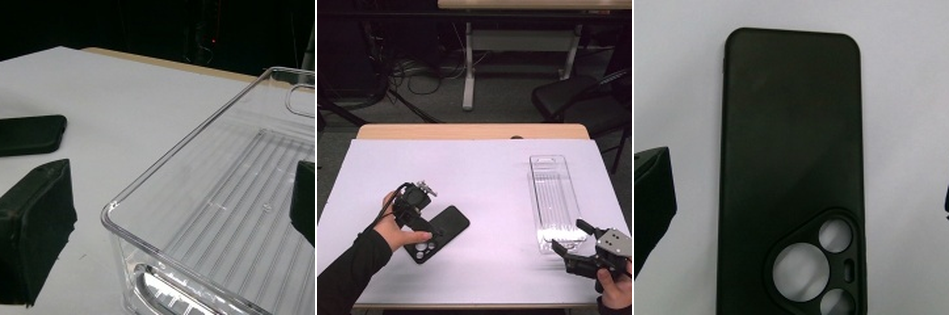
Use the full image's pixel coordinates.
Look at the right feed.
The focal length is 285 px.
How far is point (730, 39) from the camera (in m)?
0.158
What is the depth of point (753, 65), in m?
0.158
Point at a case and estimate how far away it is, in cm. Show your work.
Location: (790, 163)
Edges: (721, 172), (862, 172)
Span in pixels = 862 - 721 = 141 px
Physical span: about 7.7 cm
Distance = focal length * physical span / span in pixels = 285 * 7.7 / 141 = 15.6 cm
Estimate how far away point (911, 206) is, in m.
0.167
